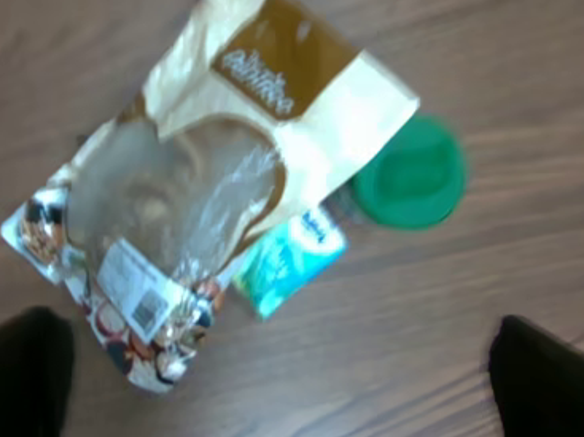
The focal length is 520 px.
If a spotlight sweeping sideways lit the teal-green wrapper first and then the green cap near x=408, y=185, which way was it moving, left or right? right
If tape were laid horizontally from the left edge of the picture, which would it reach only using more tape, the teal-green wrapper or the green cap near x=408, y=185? the green cap
